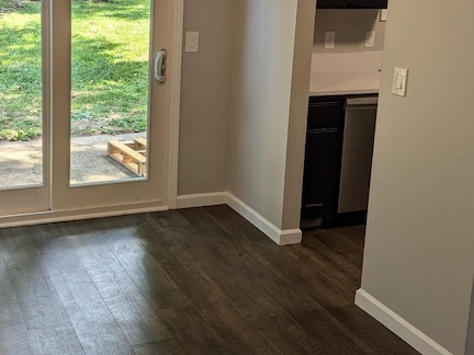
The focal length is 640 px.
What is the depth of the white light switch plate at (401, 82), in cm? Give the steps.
Endpoints: (401, 67), (398, 96)
Real size ≈ 13.3 cm
Apparent size = √((401 − 398)² + (96 − 67)²) = 29 px
Distance = focal length × real size / apparent size = 640 × 13.3 / 29 = 293.5 cm
